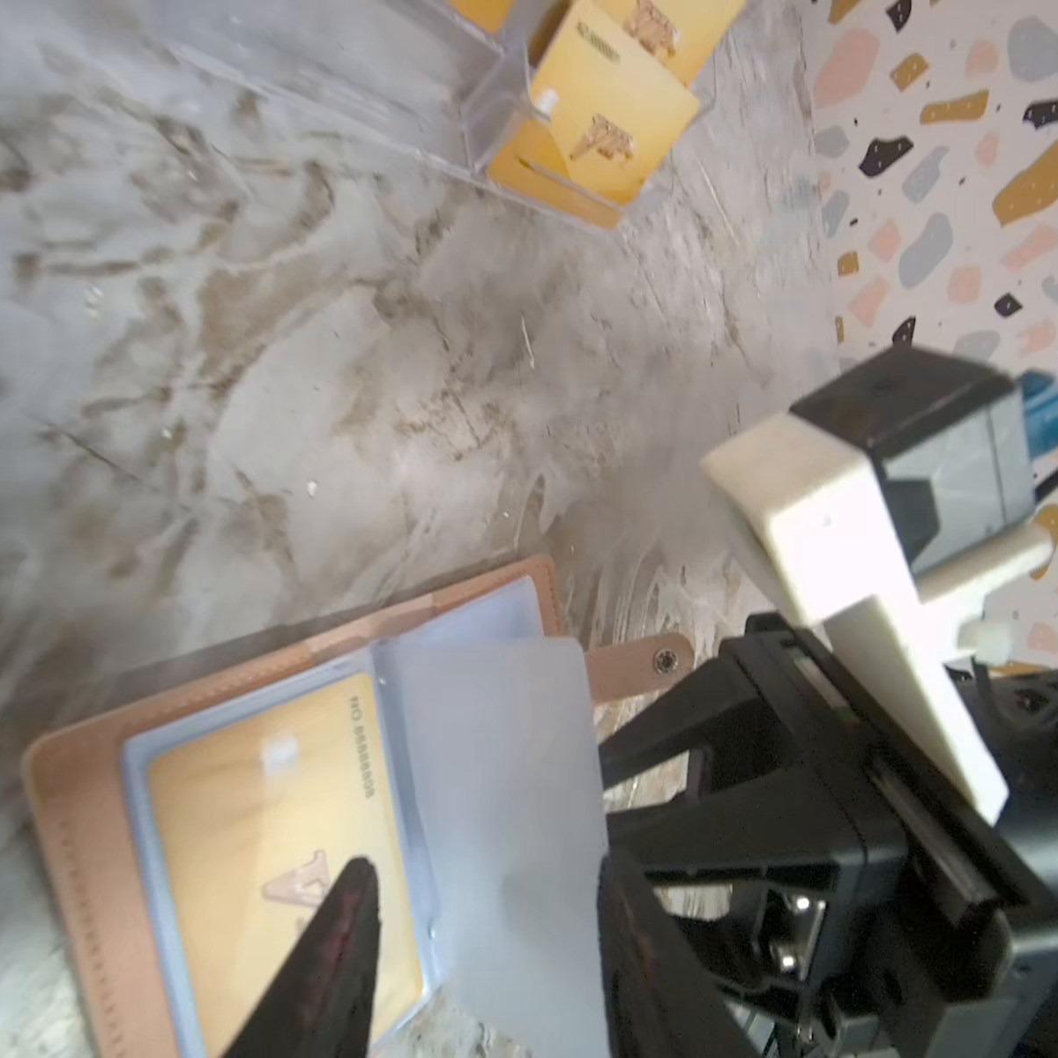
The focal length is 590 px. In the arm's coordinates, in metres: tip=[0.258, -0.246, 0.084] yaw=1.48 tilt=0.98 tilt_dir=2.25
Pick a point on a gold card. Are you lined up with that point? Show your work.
Gold card: pixel (272, 795)
Where the gripper would land if lowered straight down: (287, 812)
Gap right in the image ≈ -0.004 m
Gap up in the image ≈ 0.005 m
Image right, in the arm's axes = (cos(yaw), sin(yaw)) = (cos(1.48), sin(1.48)) = (0.091, 0.996)
Image up, in the arm's axes = (-sin(yaw), cos(yaw)) = (-0.996, 0.091)
Move = gap right × image right + gap up × image up = -0.004 × (0.091, 0.996) + 0.005 × (-0.996, 0.091) = (-0.005, -0.004) m
Target = tip + move = (0.258, -0.246) + (-0.005, -0.004) = (0.253, -0.250) m
Distance to move = √((-0.005)² + (-0.004)²) = 0.006 m
Lined up (within 0.02 m)? 0.006 < 0.02, so yes
